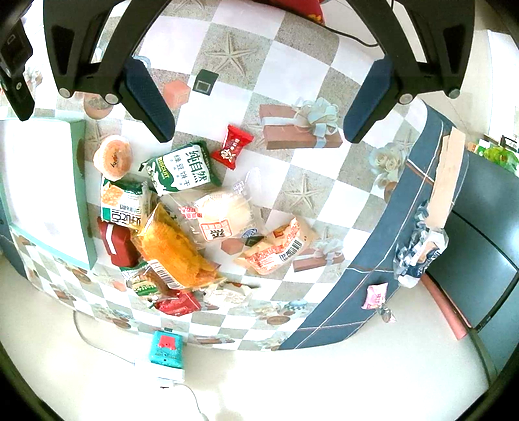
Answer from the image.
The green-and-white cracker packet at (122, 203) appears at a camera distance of 18.5cm.
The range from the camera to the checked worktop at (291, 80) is 17.7cm.
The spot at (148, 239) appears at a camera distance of 17.1cm.
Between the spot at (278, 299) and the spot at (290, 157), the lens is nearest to the spot at (290, 157).
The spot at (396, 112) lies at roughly 20.4cm from the camera.
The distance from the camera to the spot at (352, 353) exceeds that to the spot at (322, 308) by 11.0cm.
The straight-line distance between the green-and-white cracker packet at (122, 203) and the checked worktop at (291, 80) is 22.5cm.
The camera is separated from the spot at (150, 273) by 22.9cm.
